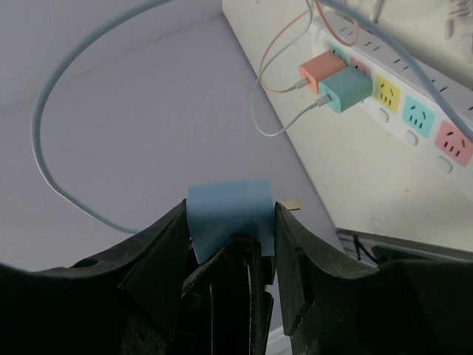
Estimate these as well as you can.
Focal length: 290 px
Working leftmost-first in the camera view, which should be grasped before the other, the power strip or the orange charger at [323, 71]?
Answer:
the orange charger
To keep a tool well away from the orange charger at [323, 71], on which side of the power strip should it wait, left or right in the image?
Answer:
right
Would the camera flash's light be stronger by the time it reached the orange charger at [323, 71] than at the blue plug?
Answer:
no
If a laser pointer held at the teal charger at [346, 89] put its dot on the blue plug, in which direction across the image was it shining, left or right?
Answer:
left
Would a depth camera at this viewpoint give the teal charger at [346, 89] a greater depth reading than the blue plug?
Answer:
yes
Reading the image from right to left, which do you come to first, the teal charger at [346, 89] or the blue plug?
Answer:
the teal charger
